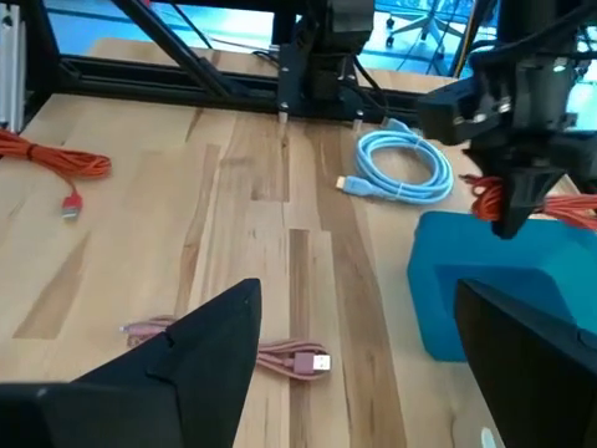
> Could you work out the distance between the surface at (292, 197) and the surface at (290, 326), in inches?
6.5 in
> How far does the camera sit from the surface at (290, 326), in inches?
13.7 in
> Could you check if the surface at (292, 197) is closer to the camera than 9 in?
No
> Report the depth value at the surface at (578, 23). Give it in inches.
9.4 in
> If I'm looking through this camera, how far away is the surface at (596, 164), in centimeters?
22.4 cm
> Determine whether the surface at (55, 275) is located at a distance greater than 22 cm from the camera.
Yes
